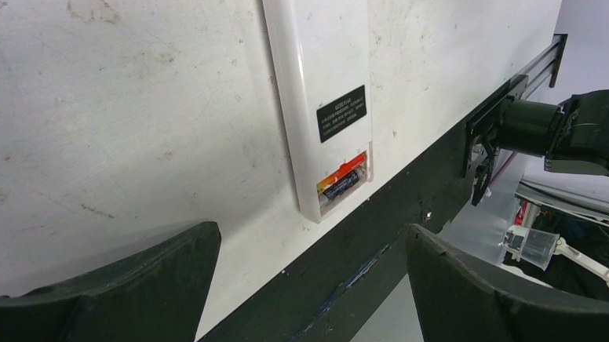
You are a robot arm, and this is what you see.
Query: Going straight, would the gripper go more than 0.01m wide of the orange battery?
Result: Yes
Query: Tell me: does a rightward step of the gripper take it toward the black label?
Result: Yes
Query: If you start at the black label and move toward the orange battery in the picture, do you go down or up?
Result: Down
